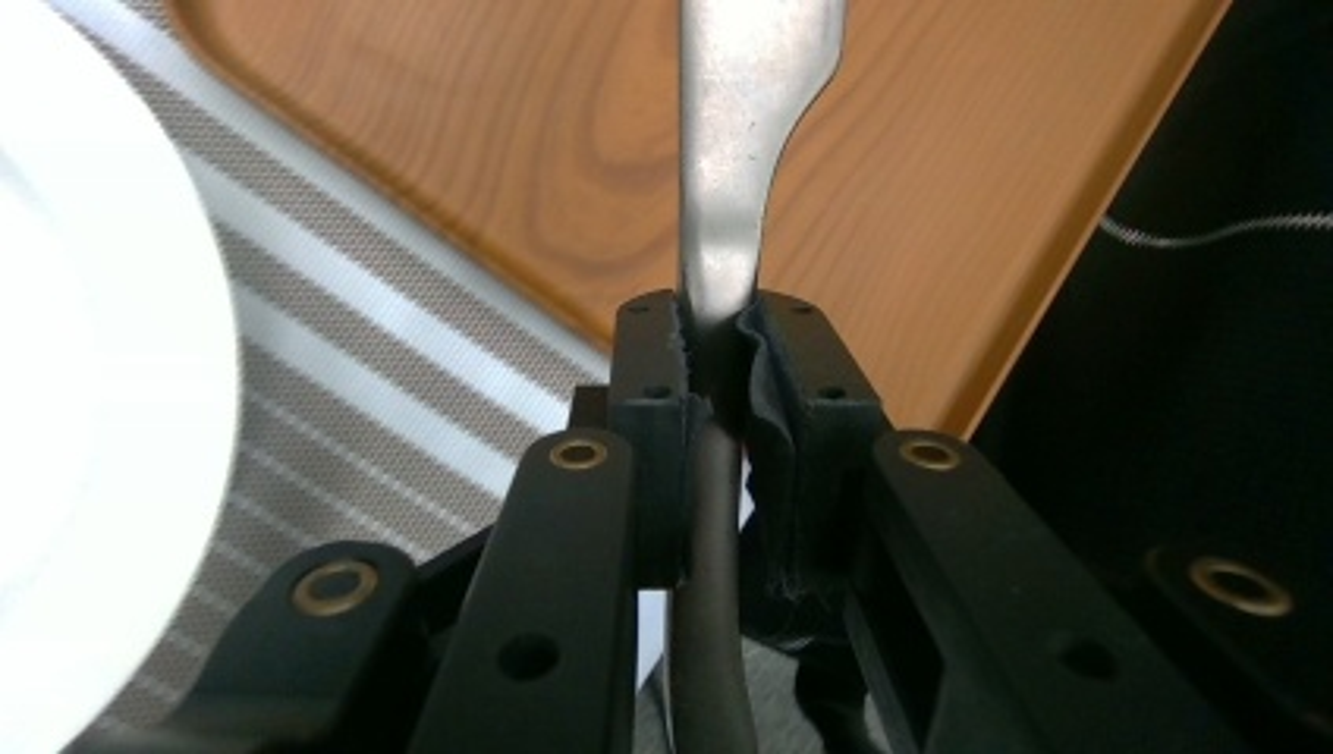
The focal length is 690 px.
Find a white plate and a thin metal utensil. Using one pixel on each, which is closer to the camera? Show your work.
White plate: pixel (117, 325), depth ≈ 15.7 cm
Thin metal utensil: pixel (762, 45), depth ≈ 9.0 cm
Compare the depths: 9.0 < 15.7
Answer: thin metal utensil
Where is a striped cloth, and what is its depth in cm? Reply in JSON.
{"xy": [413, 372], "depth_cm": 19.5}
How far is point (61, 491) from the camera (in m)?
0.17
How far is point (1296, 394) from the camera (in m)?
0.22
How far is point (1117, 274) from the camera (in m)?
0.28
